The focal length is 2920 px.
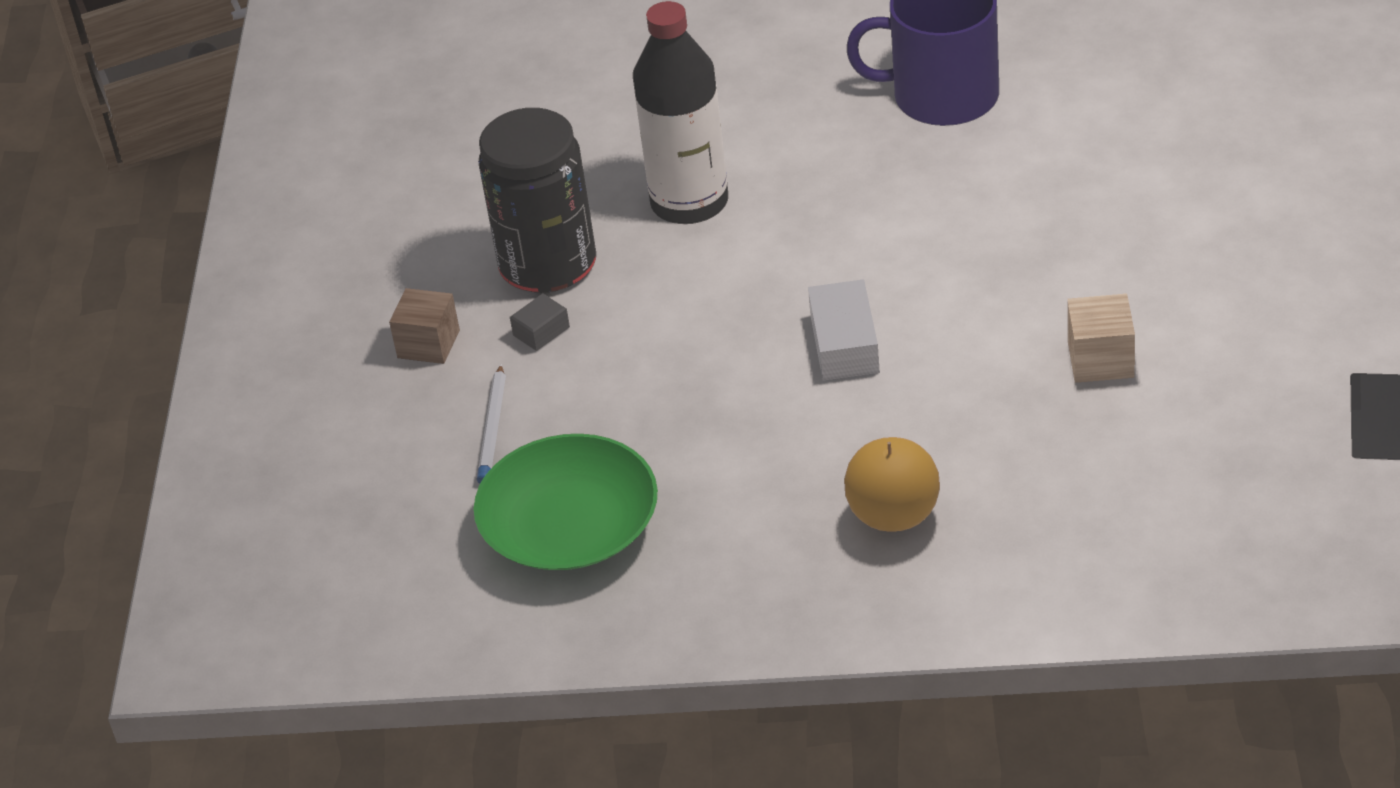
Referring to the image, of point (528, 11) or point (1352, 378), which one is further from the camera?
point (528, 11)

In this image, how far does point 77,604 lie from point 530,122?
1343mm

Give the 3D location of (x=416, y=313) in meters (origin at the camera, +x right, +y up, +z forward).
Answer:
(-0.214, 0.061, 2.205)

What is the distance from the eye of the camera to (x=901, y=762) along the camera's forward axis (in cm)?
306.2

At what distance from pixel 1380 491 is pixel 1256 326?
185 mm

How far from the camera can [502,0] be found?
2542mm

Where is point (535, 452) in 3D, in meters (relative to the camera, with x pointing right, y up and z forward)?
(-0.119, -0.042, 2.112)

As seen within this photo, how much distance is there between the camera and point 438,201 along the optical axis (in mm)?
2356

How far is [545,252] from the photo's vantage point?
2229 mm

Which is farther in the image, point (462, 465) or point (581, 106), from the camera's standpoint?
point (581, 106)

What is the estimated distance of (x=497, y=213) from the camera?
2.216 metres

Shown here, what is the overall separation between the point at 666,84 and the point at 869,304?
0.745ft

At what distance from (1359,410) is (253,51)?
1008 millimetres

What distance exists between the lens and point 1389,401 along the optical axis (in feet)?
6.877

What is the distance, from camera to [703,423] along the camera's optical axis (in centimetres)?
214.7

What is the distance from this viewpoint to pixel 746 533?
6.771 ft

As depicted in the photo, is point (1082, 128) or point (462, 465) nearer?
point (462, 465)

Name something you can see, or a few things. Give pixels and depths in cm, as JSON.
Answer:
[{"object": "block", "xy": [424, 326], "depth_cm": 219.4}, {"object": "pencil", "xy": [491, 423], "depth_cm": 215.4}]
